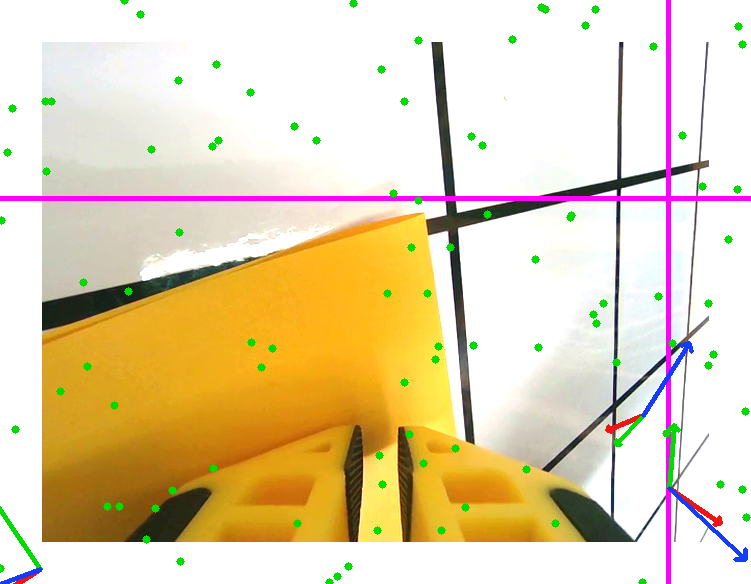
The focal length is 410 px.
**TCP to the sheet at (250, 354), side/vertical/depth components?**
0.024 m to the left; 0.029 m up; 0.007 m back

